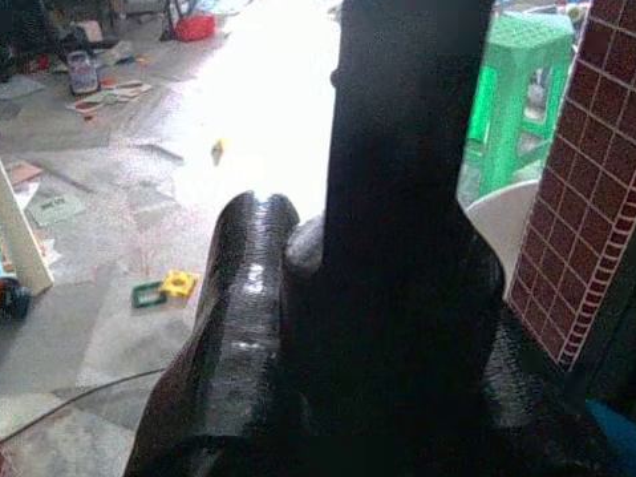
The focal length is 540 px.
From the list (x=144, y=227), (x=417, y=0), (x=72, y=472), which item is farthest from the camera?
(x=144, y=227)

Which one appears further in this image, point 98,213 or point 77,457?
point 98,213

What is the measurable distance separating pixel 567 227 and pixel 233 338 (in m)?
0.601

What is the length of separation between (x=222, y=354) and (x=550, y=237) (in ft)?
2.063

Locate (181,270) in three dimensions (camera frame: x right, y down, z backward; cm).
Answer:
(-27.0, 6.3, -106.7)

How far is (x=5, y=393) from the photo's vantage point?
86.8 cm

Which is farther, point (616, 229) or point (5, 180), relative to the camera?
point (5, 180)

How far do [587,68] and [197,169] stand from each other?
3.291 feet

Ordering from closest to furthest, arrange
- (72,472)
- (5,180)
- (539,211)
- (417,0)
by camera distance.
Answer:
(417,0)
(539,211)
(72,472)
(5,180)

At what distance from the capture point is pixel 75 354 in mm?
923

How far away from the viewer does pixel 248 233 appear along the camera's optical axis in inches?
3.41

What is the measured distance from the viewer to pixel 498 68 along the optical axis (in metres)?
1.073

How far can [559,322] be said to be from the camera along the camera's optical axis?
625 millimetres

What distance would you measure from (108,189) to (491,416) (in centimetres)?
134.5

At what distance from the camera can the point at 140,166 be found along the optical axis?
4.509ft

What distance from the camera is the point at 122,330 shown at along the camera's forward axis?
0.959 m

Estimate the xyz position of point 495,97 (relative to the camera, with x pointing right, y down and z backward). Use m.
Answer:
(0.362, -0.286, -1.099)

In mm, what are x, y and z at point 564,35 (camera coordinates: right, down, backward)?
(506, -416, -1103)

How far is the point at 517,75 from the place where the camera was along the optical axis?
41.67 inches

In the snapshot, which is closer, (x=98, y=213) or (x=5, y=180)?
(x=5, y=180)

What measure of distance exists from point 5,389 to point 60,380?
0.087m

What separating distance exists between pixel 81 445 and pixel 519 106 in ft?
3.288

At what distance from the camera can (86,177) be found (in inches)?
52.64
